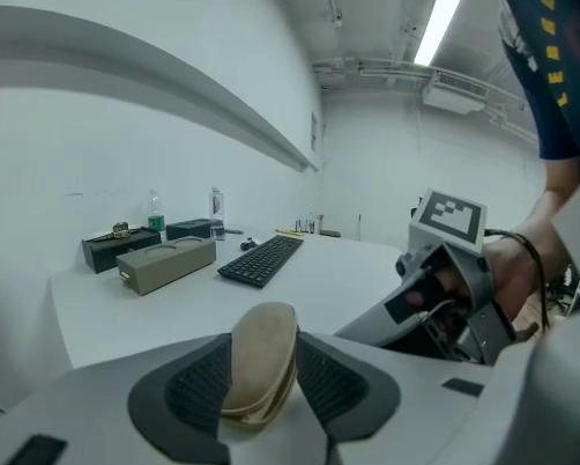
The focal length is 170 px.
distance from point (304, 411) to the case seen at (262, 354) is roughly 8.3 centimetres
The distance from the camera to the case seen at (262, 354) is 13.6 centimetres.
Of point (394, 242) and point (304, 411), the one sitting further away is point (394, 242).
